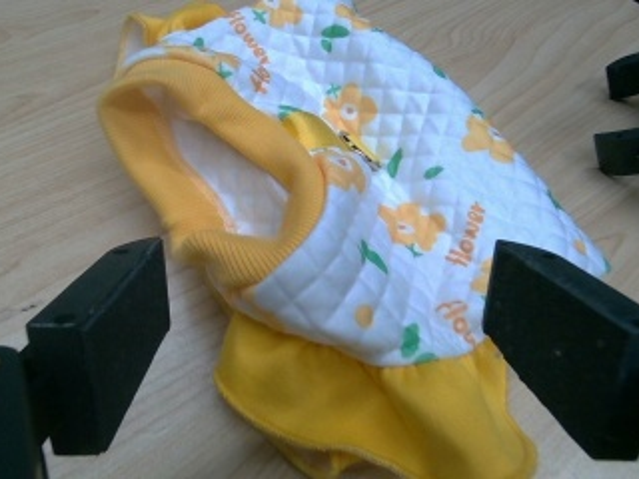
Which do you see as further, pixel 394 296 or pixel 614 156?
pixel 614 156

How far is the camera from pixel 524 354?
0.08 m

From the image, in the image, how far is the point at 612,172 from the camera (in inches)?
9.17

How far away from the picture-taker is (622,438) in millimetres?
68

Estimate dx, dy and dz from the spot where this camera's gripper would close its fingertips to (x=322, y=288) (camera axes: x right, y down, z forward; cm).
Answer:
(0.0, 0.6, 1.1)

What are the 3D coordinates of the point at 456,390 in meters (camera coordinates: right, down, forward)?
(0.038, 0.042, 0.124)

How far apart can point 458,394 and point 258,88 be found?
137mm

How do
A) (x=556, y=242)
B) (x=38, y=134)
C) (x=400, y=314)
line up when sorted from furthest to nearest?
1. (x=38, y=134)
2. (x=556, y=242)
3. (x=400, y=314)

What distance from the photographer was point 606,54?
31.1cm

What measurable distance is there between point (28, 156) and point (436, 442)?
0.20 meters

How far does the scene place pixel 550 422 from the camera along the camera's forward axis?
0.16 meters

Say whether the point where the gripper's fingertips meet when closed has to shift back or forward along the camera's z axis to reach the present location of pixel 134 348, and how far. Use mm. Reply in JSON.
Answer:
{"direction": "back", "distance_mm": 35}

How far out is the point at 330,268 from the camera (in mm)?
128

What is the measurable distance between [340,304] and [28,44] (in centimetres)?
23.5

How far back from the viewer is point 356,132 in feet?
0.70

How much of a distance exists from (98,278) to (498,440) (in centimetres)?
10.7

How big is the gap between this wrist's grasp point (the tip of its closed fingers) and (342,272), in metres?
0.02

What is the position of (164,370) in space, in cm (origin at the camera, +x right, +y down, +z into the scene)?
(-5.5, 4.6, 14.8)

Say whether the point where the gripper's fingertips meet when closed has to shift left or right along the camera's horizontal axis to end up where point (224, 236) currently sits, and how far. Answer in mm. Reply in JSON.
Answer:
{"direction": "left", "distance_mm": 29}

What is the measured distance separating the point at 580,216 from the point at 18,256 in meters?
0.25

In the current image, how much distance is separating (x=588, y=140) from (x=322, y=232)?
20.3cm

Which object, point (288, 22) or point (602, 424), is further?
point (288, 22)

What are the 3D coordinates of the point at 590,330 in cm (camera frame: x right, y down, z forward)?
(4.2, 1.4, 7.1)

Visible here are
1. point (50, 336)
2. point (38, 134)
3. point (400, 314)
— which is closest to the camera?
point (50, 336)

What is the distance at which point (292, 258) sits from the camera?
0.408 feet

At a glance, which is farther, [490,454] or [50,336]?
[490,454]

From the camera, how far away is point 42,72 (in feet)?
0.72
